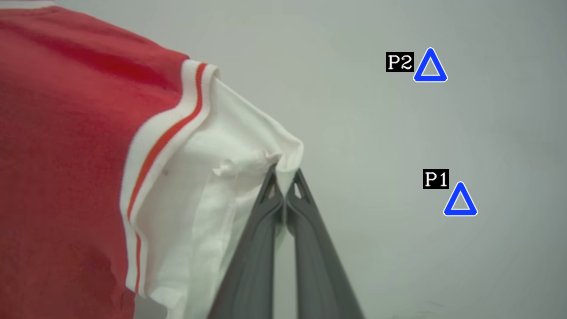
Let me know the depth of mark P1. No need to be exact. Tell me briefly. About 33 cm from the camera.
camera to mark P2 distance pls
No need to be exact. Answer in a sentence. That's 29 cm.
